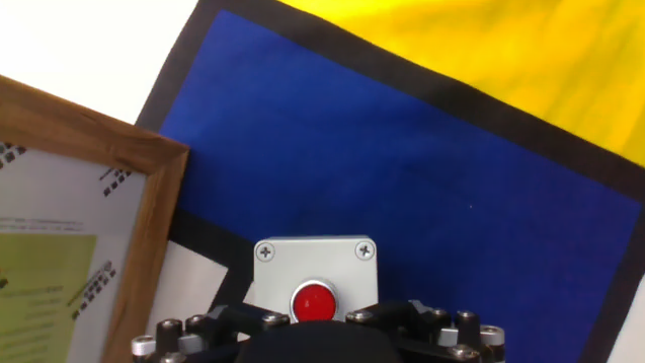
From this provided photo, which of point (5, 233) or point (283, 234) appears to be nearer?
point (5, 233)

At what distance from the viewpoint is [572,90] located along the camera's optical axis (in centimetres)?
36.0

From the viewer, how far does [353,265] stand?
0.273 meters

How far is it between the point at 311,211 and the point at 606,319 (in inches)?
9.35

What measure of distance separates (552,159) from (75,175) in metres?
0.336

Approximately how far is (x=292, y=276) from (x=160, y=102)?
190 mm

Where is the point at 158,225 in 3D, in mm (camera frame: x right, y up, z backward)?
(-123, -33, -346)

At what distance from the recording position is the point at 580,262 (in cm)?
35.0

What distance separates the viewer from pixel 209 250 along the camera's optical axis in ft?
1.180

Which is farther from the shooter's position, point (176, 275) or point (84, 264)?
point (176, 275)

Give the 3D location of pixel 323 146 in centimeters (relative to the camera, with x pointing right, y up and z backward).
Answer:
(0.1, 2.8, -36.3)

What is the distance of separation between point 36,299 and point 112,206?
71 millimetres

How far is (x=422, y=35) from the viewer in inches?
14.46

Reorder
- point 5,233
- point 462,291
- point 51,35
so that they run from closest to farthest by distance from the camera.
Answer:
point 5,233
point 462,291
point 51,35

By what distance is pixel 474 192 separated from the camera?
1.170ft

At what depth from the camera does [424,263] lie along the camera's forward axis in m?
0.353

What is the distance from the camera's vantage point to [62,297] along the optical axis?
0.283 meters

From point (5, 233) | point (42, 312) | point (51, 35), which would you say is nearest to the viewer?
point (5, 233)

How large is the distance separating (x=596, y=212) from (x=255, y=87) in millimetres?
283

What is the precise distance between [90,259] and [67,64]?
17.3 centimetres

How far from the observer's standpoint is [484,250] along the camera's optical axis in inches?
13.89

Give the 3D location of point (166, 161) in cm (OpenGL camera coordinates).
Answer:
(-11.7, 1.5, -34.4)

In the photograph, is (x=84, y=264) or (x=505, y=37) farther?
(x=505, y=37)
